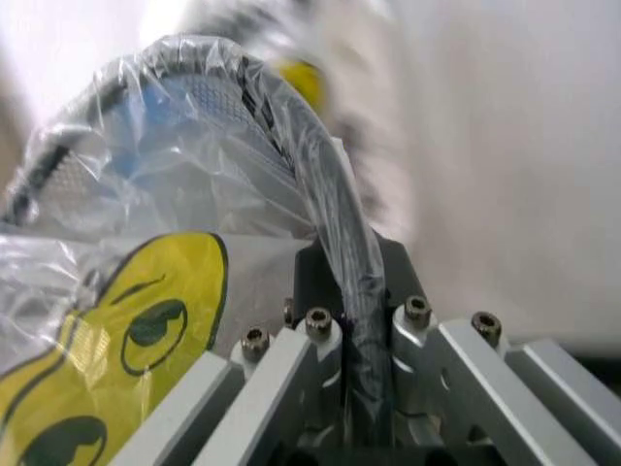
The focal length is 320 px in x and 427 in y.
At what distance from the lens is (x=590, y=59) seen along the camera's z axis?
30.5 centimetres

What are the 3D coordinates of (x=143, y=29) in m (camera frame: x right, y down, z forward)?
(-0.283, -0.265, 0.538)

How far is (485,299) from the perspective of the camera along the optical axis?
42.4cm

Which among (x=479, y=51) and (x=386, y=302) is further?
(x=479, y=51)

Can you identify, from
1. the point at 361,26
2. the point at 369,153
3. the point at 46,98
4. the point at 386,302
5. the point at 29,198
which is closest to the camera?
the point at 386,302

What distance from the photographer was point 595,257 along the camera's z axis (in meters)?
0.355

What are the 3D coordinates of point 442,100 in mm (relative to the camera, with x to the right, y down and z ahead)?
(159, -119, 370)

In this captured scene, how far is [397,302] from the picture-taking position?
0.323 ft

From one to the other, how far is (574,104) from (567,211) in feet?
0.290

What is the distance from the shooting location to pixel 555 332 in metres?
0.399

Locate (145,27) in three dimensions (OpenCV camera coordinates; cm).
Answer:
(-27.9, -26.7, 53.5)

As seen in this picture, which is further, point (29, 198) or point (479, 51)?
point (479, 51)

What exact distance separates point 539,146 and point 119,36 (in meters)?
0.667

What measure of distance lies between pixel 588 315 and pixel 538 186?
0.452 feet

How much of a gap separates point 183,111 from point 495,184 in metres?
0.363

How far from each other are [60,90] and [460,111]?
2.680ft

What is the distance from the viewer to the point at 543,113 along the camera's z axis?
0.334m

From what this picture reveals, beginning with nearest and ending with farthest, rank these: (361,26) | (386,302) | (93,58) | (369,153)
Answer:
(386,302) → (361,26) → (369,153) → (93,58)

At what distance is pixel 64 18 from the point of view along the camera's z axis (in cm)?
62.1

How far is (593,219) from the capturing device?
344mm

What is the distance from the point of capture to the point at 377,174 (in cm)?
37.6

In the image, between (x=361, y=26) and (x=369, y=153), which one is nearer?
(x=361, y=26)

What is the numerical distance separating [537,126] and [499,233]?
0.101m
